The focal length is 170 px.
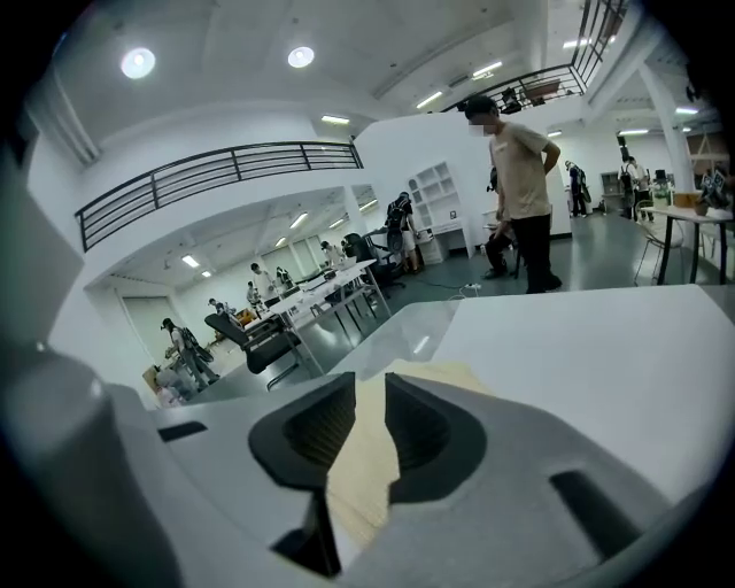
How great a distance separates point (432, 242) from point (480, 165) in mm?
1771

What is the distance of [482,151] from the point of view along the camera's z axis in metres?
2.318

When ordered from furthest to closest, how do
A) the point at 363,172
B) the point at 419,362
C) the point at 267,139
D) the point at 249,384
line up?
the point at 363,172, the point at 267,139, the point at 249,384, the point at 419,362

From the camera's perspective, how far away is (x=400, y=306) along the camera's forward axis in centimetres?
237.2

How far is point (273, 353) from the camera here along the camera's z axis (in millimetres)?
1327

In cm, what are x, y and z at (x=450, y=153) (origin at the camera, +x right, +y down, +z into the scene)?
(156.6, -259.0, 267.8)

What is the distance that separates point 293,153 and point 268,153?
597 millimetres

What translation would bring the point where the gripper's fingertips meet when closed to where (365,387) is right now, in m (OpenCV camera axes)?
(0.000, 0.135, 0.192)

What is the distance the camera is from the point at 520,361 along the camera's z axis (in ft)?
0.769

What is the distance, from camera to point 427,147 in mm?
2878

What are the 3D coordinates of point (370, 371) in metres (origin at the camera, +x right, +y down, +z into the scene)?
(0.002, 0.195, 0.376)

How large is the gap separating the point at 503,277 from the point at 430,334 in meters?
2.180

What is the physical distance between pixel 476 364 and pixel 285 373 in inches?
82.18

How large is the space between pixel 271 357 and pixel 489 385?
5.052 ft

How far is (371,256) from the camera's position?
2.561 meters

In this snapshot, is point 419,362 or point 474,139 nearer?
point 419,362

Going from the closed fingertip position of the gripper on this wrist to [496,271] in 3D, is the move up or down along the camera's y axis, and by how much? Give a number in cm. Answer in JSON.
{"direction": "up", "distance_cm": 26.2}

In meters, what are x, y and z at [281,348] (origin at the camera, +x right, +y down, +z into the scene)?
(-0.770, 0.539, 1.381)

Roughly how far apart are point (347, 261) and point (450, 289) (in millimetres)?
1413

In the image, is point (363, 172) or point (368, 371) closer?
point (368, 371)

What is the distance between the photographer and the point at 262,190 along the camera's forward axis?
264.5 centimetres

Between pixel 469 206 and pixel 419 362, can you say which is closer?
pixel 419 362

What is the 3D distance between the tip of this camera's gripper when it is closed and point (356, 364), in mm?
347

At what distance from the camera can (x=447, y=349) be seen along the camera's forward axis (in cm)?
34.5

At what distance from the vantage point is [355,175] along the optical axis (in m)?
3.984

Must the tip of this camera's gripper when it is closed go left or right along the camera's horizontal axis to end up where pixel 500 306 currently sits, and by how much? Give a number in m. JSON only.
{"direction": "right", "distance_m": 0.348}

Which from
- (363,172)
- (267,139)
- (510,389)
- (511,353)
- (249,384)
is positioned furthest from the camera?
(363,172)
